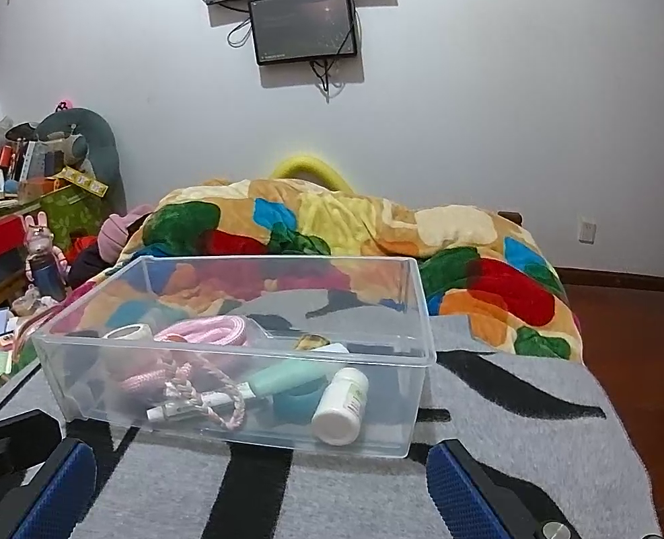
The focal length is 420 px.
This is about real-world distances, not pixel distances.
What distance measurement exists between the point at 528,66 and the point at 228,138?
132.3cm

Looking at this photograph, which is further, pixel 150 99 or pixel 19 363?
pixel 150 99

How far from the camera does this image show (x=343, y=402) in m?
0.217

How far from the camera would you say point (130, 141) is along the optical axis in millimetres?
1728

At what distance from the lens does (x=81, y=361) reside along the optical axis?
229mm

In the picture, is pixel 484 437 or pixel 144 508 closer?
pixel 144 508

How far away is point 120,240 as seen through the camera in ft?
3.170

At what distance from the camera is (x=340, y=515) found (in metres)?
0.189

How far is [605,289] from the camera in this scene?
1749 millimetres

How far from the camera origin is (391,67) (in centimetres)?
152.9

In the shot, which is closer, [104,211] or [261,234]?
[261,234]

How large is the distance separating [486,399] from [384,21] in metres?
1.600

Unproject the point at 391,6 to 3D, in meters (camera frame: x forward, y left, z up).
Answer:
(1.415, -0.281, 1.056)

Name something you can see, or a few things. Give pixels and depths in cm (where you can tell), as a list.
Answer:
- pink rope (202,330)
- tape roll (125,333)
- clear plastic bin (404,417)
- braided cord (209,386)
- colourful quilt (334,235): 88.2 cm
- white bottle (339,406): 21.8 cm

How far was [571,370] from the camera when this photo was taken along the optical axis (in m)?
0.305

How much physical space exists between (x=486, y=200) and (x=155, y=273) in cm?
161.7

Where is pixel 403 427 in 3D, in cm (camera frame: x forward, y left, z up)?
(21.9, -4.3, -8.6)

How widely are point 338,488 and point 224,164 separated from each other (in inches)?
67.96
